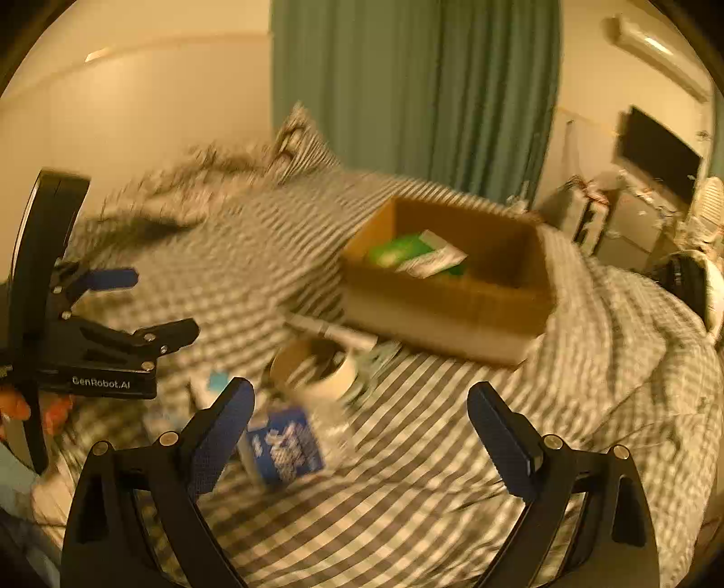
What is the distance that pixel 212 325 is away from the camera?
28.7 centimetres

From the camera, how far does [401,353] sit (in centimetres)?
31.1

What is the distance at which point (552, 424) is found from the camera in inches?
9.37

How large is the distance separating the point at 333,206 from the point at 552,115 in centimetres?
199.3

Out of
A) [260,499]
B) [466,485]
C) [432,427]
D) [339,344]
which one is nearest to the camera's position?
[260,499]

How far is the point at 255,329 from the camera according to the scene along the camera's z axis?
0.32 meters

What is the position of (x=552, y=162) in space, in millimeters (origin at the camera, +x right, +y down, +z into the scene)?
(1411, -1041, 1519)

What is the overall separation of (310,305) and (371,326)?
0.11 m

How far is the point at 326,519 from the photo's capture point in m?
0.16

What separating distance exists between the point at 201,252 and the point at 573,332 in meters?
0.56

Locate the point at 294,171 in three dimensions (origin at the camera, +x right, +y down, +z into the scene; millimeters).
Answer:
(-185, -362, 696)

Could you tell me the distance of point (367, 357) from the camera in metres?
0.31

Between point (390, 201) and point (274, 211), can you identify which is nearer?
point (390, 201)

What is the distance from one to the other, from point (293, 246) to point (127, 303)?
0.30 meters

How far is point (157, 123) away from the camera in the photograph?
0.45 m

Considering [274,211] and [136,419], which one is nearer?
[136,419]

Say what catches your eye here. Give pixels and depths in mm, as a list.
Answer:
- blue label (289, 445): 185 mm
- carton (414, 255): 315 mm

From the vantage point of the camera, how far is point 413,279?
0.25 m
